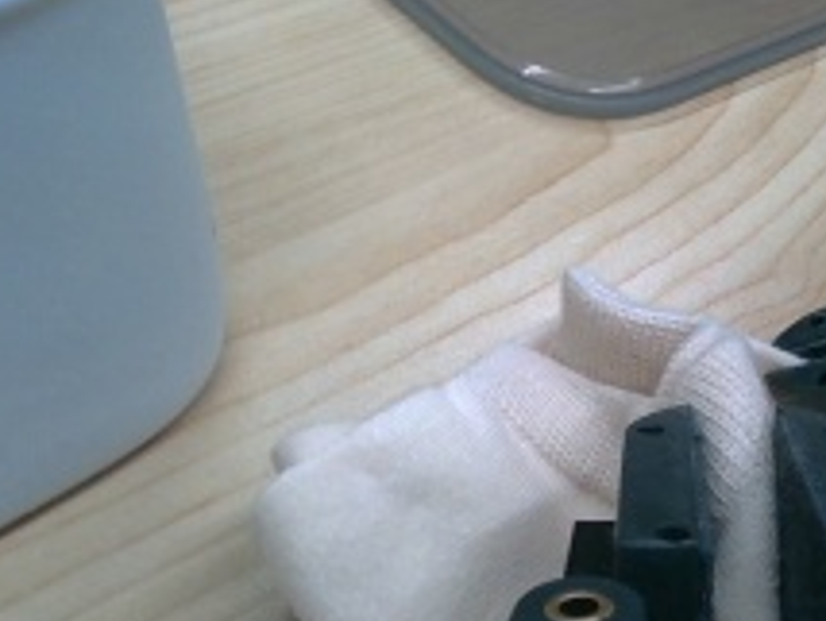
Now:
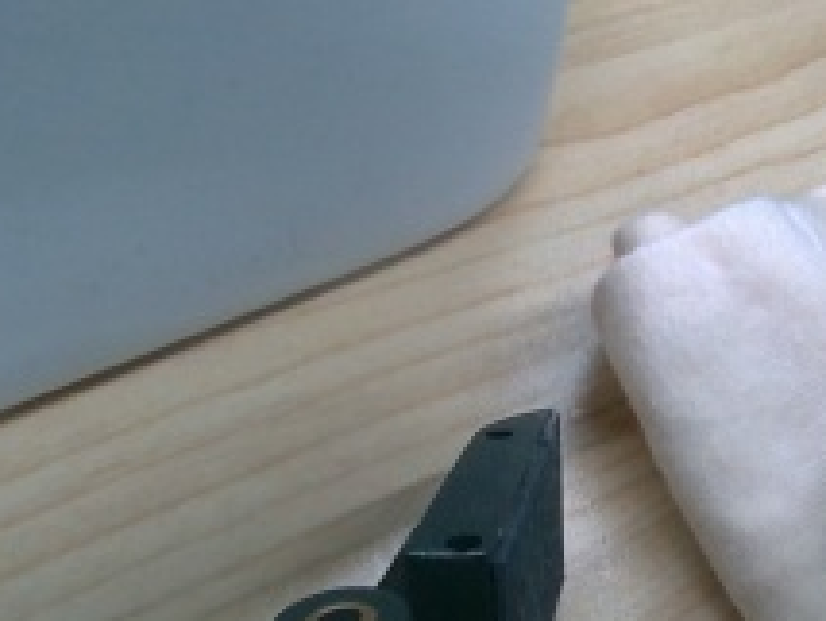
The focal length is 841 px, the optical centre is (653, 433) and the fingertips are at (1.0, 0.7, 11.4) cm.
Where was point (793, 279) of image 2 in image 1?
[452, 473]
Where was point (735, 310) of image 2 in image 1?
[393, 516]
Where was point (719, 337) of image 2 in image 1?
[380, 546]
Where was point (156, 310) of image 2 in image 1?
out of view
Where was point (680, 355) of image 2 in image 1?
[339, 572]
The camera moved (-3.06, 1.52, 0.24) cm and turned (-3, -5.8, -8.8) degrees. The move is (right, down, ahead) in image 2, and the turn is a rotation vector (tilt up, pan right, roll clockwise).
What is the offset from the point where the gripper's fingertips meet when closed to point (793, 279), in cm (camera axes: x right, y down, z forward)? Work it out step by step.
Match in image 1: (452, 473)
Lens distortion: small
With the camera's turn undone = (452, 473) rotated by (3, 5.8, 8.8) degrees = (540, 405)
Disparity in x = 540 - 793 = -253 px
Pixels from centre = 540 - 653 = -113 px
Depth = (focal length * move right - pixels from centre * move ahead) / disparity = (841 * (-3.06) - (-113) * 0.24) / (-253) = (-2573.46 - (-27.12)) / (-253) = -2546.34 / (-253) = 10.1 cm
Right of the camera = (x - centre x) * depth / focal length = (793 - 653) * 10.1 / 841 = 1.7 cm
Down from the camera = (y - centre y) * depth / focal length = (279 - 433) * 10.1 / 841 = -1.8 cm
Offset = (right, down, depth) - fingertips = (1.7, -1.8, 10.1) - (1.0, 0.7, 11.4) = (0.7, -2.5, -1.3) cm
If I closed now, would that point be between the fingertips? no
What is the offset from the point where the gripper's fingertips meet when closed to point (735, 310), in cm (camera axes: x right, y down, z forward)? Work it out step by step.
Match in image 1: (393, 516)
Lens distortion: small
With the camera's turn undone = (393, 516) rotated by (3, 5.8, 8.8) degrees = (478, 437)
Disparity in x = 478 - 735 = -257 px
Pixels from centre = 478 - 653 = -175 px
Depth = (focal length * move right - pixels from centre * move ahead) / disparity = (841 * (-3.06) - (-175) * 0.24) / (-257) = (-2573.46 - (-42)) / (-257) = -2531.46 / (-257) = 9.9 cm
Right of the camera = (x - centre x) * depth / focal length = (735 - 653) * 9.9 / 841 = 1.0 cm
Down from the camera = (y - centre y) * depth / focal length = (310 - 433) * 9.9 / 841 = -1.4 cm
Offset = (right, down, depth) - fingertips = (1.0, -1.4, 9.9) - (1.0, 0.7, 11.4) = (0.0, -2.1, -1.5) cm
If I closed now, would that point be between the fingertips? no
